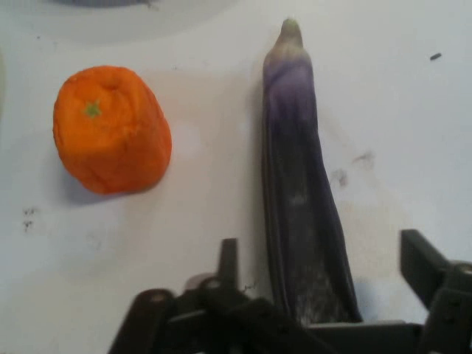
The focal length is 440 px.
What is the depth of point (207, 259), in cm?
24.0
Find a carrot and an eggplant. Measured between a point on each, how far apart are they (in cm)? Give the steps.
Carrot: pixel (111, 129), depth ≈ 22.0 cm
Eggplant: pixel (302, 184), depth ≈ 23.6 cm
Gap across the image ≈ 10.0 cm
Depth gap = 23.6 − 22.0 = 1.6 cm
Straight-line distance = √(gap across the image² + depth gap²) = √(10.0² + 1.6²) = 10.1 cm
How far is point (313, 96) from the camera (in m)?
0.266
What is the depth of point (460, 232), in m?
0.243
